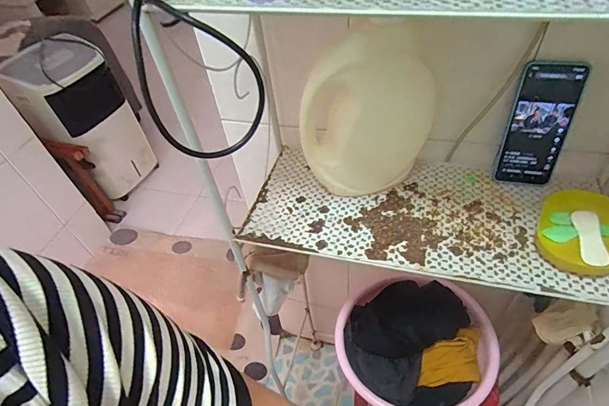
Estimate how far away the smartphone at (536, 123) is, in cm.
53.2
